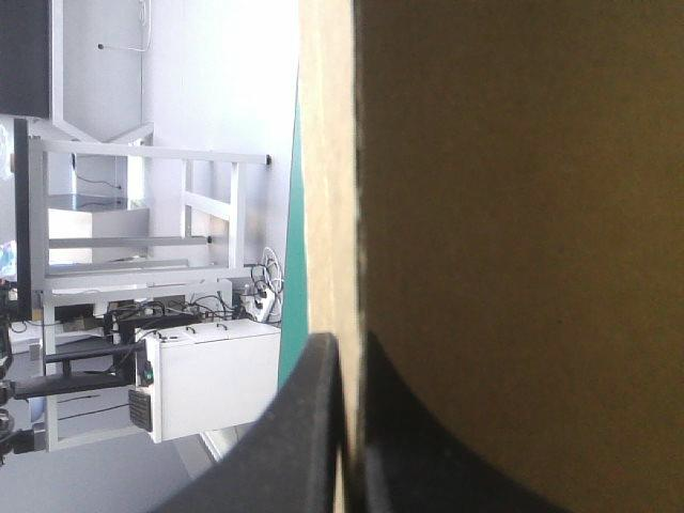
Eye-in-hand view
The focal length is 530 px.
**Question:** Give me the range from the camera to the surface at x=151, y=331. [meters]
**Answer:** 2.229 m.

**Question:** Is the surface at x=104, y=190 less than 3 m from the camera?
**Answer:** Nope.

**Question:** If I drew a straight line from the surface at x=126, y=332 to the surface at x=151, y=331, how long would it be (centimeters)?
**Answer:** 30.4 cm.

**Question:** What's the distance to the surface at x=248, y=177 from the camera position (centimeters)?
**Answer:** 265.3 cm.

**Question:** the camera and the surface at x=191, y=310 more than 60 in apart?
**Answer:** Yep.

